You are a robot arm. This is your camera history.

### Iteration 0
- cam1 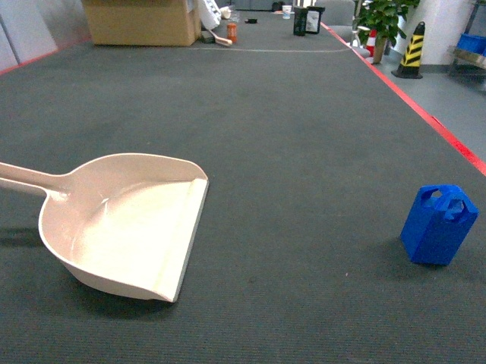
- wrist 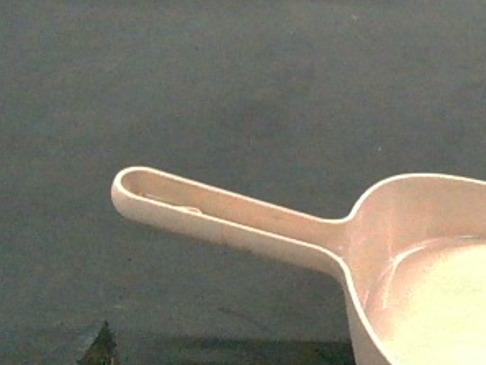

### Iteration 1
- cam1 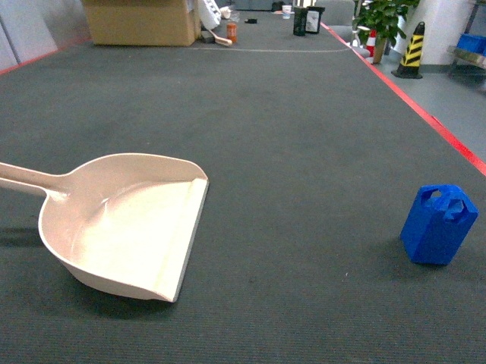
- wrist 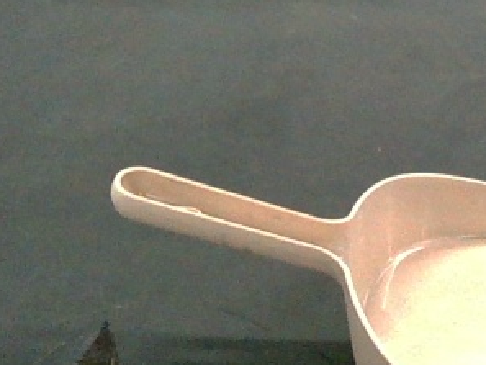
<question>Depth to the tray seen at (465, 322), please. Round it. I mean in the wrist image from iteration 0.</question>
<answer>About 15 in from the camera.</answer>
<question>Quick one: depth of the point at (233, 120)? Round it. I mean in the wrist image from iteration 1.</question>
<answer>About 26 in from the camera.</answer>
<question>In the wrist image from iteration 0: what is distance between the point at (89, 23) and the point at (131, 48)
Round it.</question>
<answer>I'd say 5 in.</answer>
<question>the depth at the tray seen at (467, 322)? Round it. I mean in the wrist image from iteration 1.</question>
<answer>Looks like 15 in.</answer>
